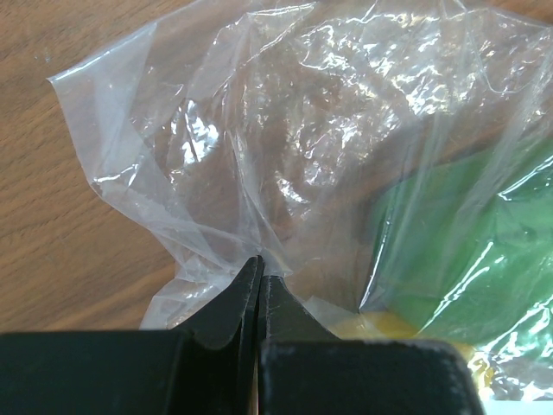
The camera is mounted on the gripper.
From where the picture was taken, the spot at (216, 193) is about 15.4cm away.
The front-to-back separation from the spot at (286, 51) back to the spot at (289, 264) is 4.0cm.
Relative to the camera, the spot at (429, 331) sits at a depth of 18.9cm.
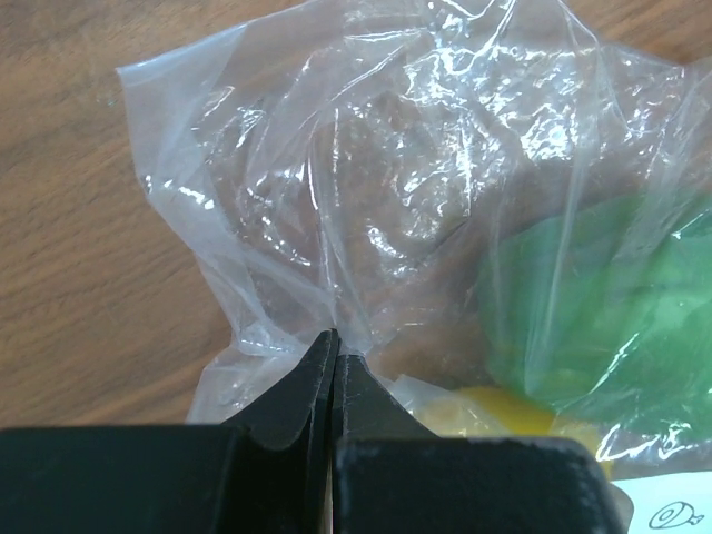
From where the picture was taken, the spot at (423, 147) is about 15.1cm away.
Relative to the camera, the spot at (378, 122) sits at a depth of 14.7cm.
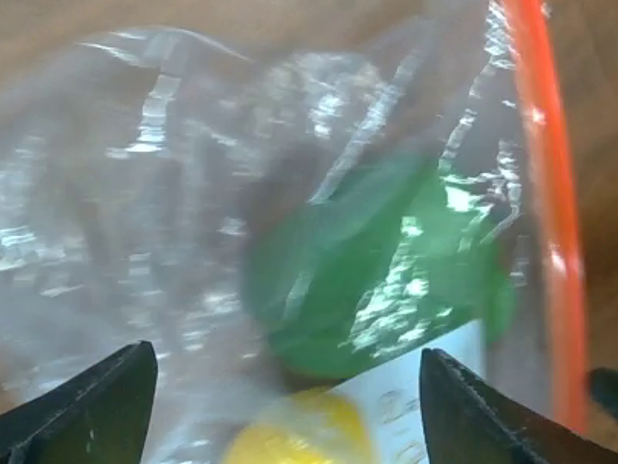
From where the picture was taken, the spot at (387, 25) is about 23.8cm away.
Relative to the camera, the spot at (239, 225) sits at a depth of 24.5cm.
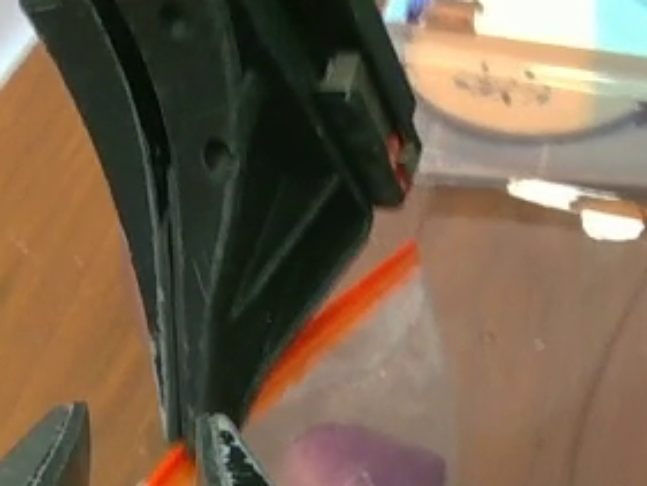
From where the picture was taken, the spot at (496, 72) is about 75.7cm away.
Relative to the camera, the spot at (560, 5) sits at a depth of 80.9cm.
